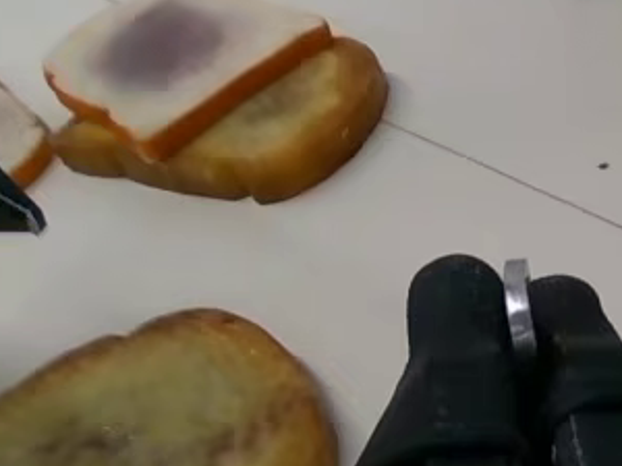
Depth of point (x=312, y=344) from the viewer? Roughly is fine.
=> roughly 31 cm
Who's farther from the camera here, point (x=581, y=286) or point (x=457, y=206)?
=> point (x=457, y=206)
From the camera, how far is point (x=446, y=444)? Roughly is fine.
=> roughly 7 cm
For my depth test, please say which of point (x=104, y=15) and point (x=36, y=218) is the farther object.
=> point (x=104, y=15)
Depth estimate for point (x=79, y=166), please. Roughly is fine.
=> roughly 43 cm
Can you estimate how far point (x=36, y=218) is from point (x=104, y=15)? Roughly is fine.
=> roughly 31 cm
